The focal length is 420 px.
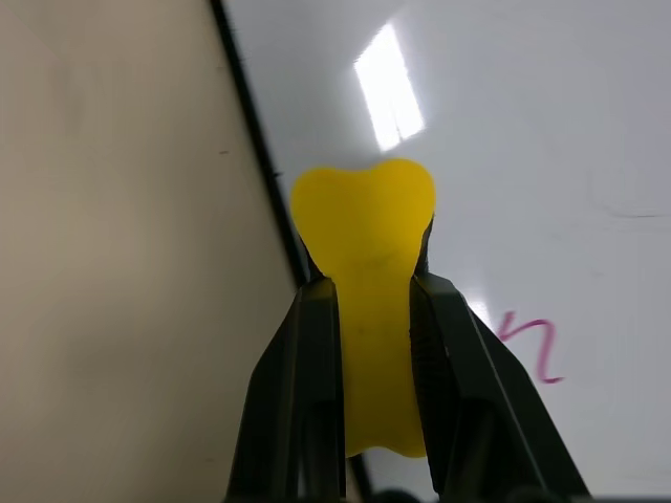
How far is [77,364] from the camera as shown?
0.312 ft

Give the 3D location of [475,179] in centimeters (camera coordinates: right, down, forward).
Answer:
(4.1, -2.0, 11.7)

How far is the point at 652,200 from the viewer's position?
0.117 m

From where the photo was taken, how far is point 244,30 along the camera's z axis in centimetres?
11.6

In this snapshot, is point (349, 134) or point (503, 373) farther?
point (349, 134)

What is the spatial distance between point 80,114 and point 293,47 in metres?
0.059

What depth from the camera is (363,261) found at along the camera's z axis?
9.2cm

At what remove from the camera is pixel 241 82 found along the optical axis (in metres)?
0.116

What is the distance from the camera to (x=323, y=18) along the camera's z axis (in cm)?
11.6

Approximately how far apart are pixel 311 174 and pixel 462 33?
0.065 metres

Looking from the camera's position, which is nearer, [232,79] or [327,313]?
[327,313]

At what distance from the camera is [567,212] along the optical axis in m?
0.118

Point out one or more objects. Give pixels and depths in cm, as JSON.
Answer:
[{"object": "eraser", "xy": [365, 241], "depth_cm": 9.3}]

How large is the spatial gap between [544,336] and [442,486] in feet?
0.208

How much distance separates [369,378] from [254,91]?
8.3 cm

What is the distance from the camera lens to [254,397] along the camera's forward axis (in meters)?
0.064

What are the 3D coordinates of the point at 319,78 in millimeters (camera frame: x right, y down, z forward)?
(-3, -49, 116)
